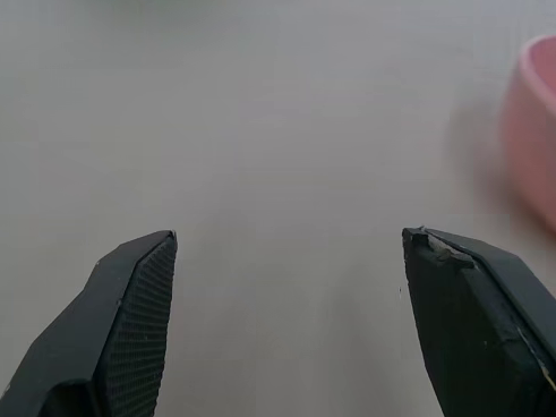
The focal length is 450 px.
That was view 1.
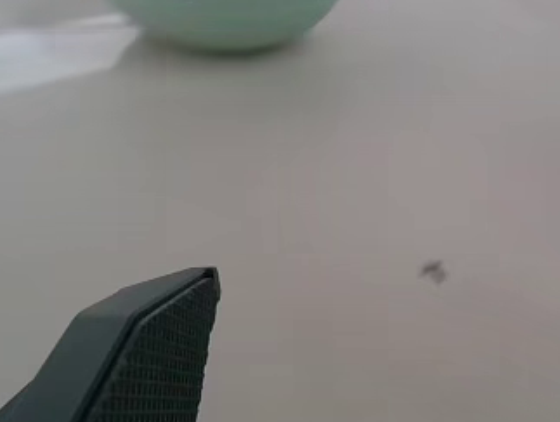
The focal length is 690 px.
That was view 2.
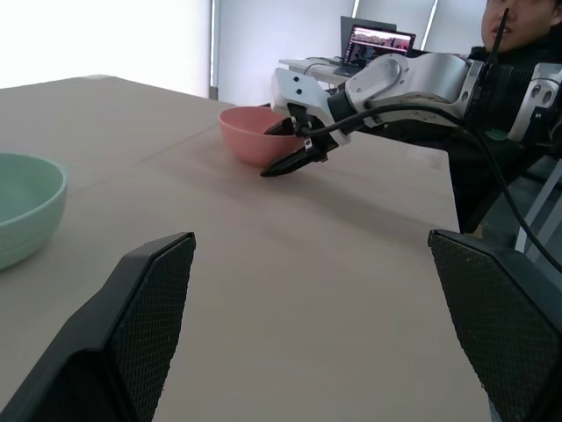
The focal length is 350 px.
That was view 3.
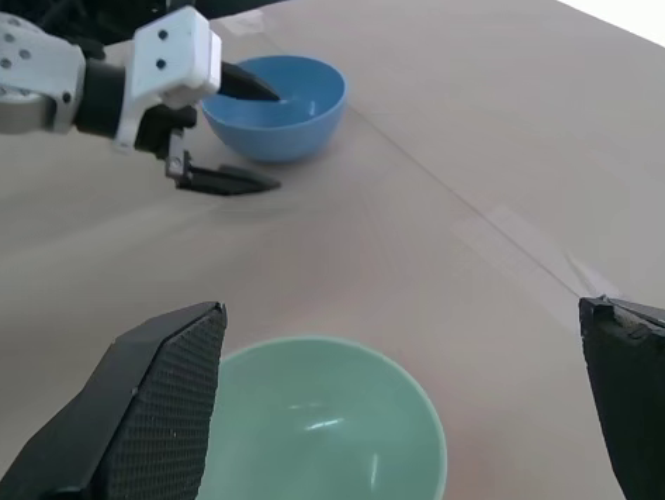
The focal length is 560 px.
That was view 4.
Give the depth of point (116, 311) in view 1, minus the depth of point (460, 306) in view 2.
-0.131 m.

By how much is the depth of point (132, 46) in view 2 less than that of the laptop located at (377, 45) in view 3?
1.088 m.

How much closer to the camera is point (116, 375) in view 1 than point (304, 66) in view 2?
0.270 m.

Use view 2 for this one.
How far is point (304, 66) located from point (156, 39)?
Around 0.075 m.

